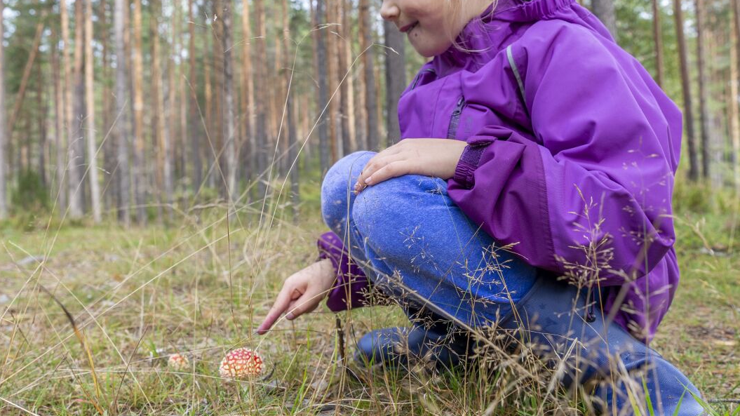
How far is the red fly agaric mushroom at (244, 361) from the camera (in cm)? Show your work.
Edges: (219, 366), (265, 366)
Actual size ≈ 12.1 cm
Size in the image = 265 - 219 = 46 px
Focal length ≈ 570 px
Depth = focal length × actual size / size in the image = 570 × 12.1 / 46 = 149.9 cm
